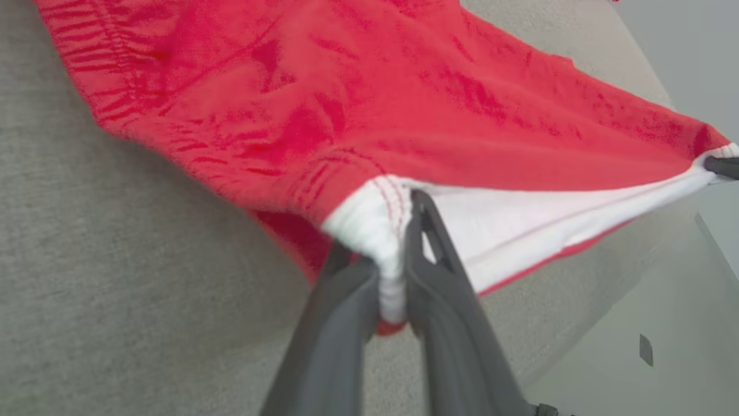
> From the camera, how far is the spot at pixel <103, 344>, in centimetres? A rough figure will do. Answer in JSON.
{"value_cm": 14}
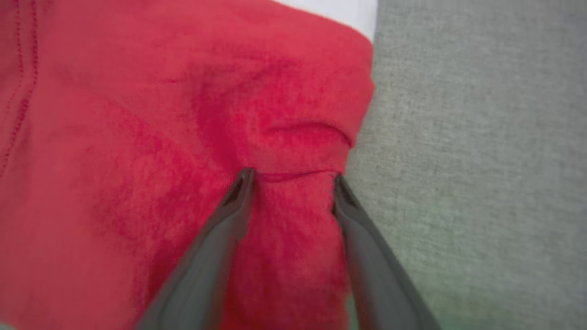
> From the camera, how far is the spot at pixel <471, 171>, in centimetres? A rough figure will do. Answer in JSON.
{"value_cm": 9}
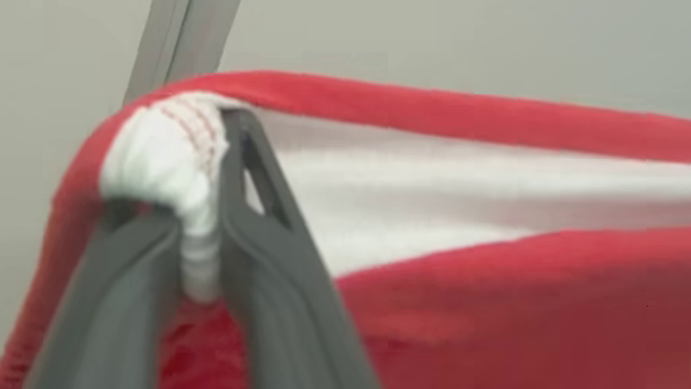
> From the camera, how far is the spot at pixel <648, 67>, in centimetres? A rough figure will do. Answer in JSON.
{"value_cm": 74}
